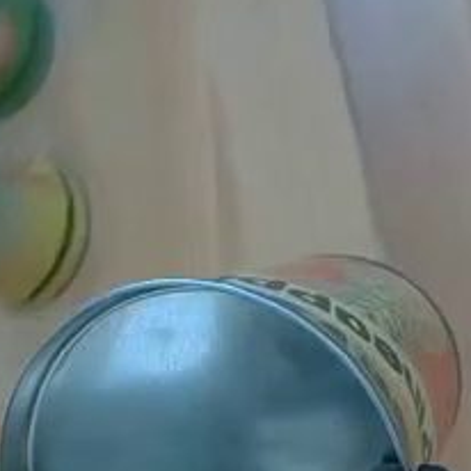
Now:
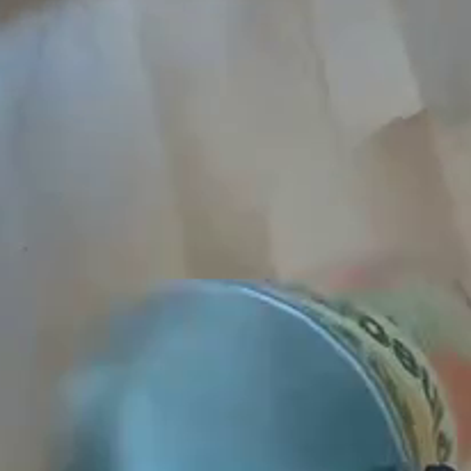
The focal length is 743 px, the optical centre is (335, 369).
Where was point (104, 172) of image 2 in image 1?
[410, 68]
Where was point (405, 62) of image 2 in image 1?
out of view
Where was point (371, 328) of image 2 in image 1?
moved
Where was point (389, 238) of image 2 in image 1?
out of view
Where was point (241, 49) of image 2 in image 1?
out of view
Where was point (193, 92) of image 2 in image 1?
out of view
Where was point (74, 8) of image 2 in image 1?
out of view
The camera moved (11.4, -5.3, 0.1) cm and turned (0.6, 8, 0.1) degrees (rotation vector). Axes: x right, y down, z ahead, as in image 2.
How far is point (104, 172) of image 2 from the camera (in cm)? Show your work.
Match in image 1: (410, 68)
Lens distortion: small
With the camera's turn undone = (410, 68) rotated by (-0.6, -8, -0.1) degrees = (305, 78)
Parallax in x = 305 - 104 = 201 px
Pixels from centre = 305 - 335 = -30 px
Depth = (focal length * move right - pixels from centre * move ahead) / parallax = (743 * 11.4 - (-30) * 0.1) / 201 = (8470.2 - (-3)) / 201 = 8473.2 / 201 = 42.2 cm
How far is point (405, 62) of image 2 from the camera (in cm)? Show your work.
Match in image 1: out of view, so can't triangulate
Depth by eye ≈ 37.2 cm
